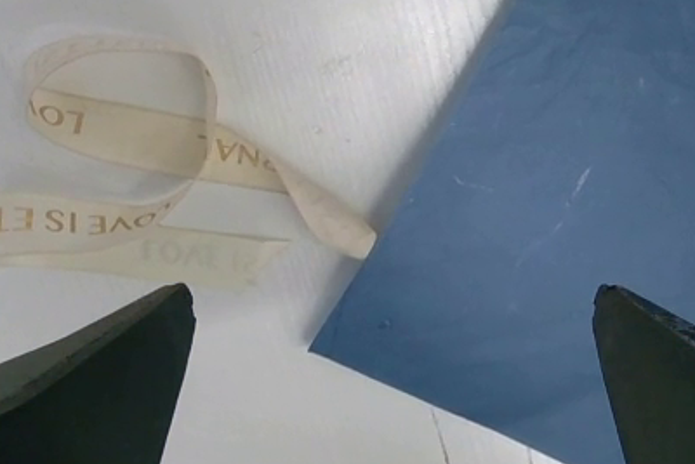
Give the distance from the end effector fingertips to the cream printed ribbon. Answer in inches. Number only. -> 6.8
